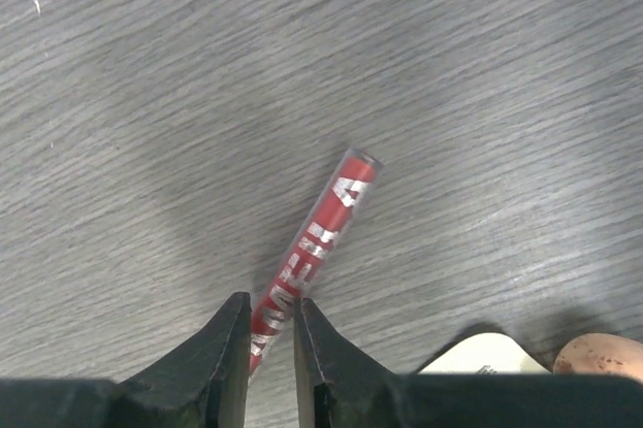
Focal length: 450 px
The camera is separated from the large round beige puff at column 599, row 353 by 14 cm.
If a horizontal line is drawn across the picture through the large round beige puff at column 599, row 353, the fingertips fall above it.
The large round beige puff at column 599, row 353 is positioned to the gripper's right.
